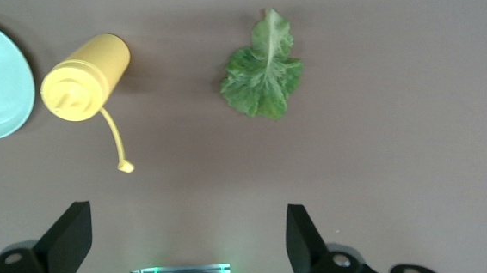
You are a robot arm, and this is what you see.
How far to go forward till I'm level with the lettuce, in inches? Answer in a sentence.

The forward distance from the fingertips along the tool axis to the lettuce is 13.4 in.

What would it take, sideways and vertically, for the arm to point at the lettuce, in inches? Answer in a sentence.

In the plane perpendicular to the gripper's axis, the tool must move to align with the lettuce by 3.4 in to the right and 2.0 in up.

